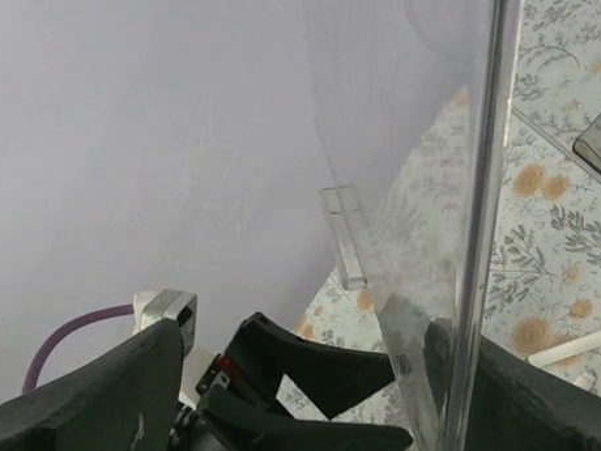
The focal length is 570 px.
Tell me how far into the scene the point at column 230, row 386 sits, measured from the camera. Round it. Say it as you would aloud.
fifteen inches
Give the depth of the point at column 37, row 225 relative to the camera. Round it. Say it as you would aloud.
thirty-one inches
What's farther from the viewpoint: the point at column 336, row 327 or the point at column 566, row 267?
the point at column 336, row 327
